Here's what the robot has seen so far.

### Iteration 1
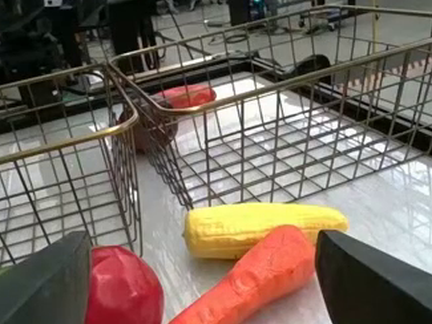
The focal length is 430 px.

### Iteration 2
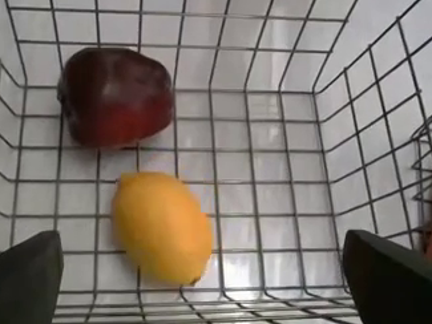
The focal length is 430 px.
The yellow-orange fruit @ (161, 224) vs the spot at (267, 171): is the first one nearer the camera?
yep
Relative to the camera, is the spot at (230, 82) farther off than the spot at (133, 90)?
yep
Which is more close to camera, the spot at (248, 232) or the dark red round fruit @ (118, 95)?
dark red round fruit @ (118, 95)
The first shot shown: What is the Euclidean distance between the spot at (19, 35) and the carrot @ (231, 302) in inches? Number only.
21.7
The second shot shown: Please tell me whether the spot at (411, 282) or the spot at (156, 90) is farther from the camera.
spot at (156, 90)
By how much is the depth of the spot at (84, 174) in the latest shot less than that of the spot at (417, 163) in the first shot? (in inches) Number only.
5.5
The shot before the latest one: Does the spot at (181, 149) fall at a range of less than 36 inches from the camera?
yep
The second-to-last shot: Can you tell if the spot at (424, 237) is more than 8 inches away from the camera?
yep
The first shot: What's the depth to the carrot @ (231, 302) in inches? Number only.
10.3
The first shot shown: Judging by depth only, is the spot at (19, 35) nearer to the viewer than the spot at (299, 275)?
nope
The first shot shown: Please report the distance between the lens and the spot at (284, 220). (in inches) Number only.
13.2
